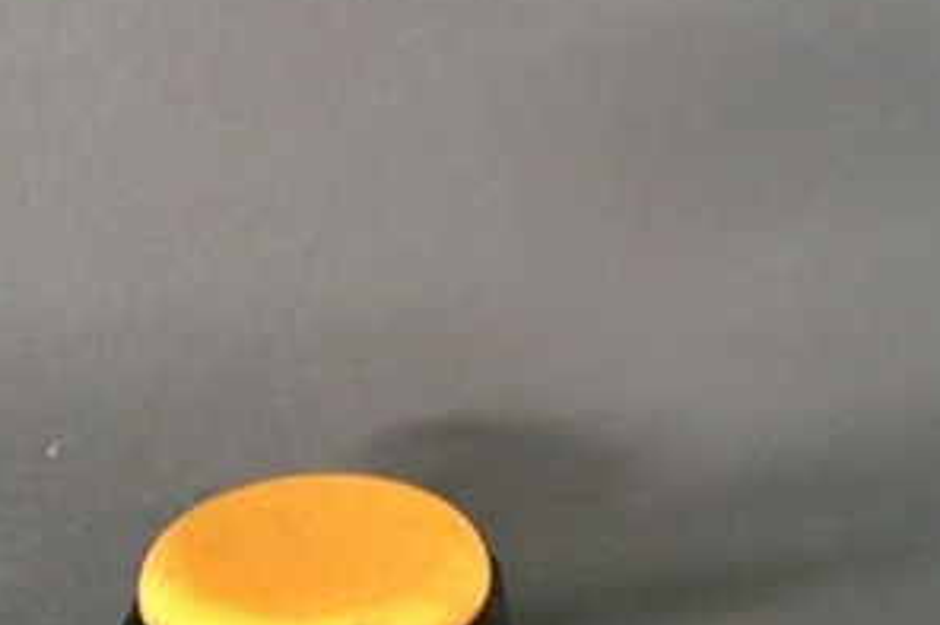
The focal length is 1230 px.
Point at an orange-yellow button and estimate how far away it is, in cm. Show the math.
Pixel: (303, 588)
Edge pixels: (141, 588), (487, 588)
Size in pixels = 487 - 141 = 346 px
Actual size ≈ 3.8 cm
Depth = focal length * actual size / size in pixels = 1230 * 3.8 / 346 = 13.5 cm
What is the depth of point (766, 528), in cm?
18.2
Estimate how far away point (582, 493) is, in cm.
18.3
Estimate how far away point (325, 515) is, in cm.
14.2
